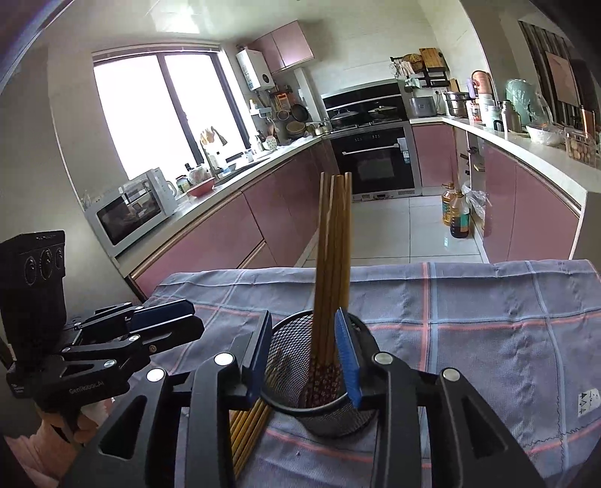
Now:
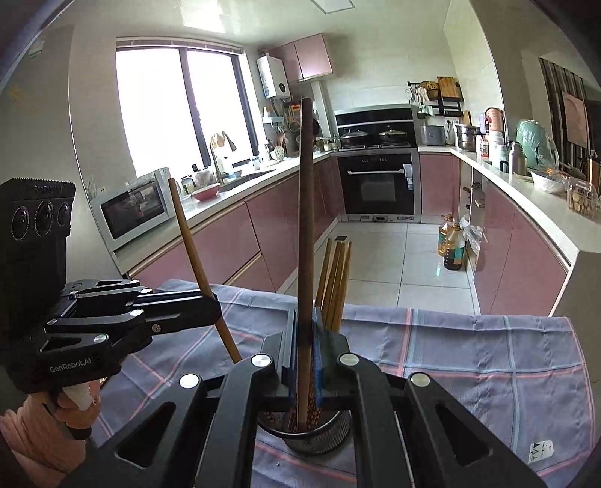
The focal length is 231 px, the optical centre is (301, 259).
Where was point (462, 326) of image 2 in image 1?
[485, 274]
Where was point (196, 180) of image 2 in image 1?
[191, 179]
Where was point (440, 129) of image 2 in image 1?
[429, 100]
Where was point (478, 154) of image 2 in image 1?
[471, 119]
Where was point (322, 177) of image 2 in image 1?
[318, 161]
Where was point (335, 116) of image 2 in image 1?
[323, 100]
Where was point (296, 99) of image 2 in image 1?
[281, 88]
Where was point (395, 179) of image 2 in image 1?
[391, 154]
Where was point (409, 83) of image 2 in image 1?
[392, 59]
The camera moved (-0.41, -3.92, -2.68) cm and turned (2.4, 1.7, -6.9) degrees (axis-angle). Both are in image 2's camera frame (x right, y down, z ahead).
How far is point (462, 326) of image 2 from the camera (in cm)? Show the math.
Match in image 1: (485, 274)
Lens distortion: too large to triangulate
Depth ~ 26.5 cm
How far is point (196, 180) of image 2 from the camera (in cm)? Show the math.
Match in image 1: (191, 179)
Lens distortion: too large to triangulate
Depth ~ 143.7 cm
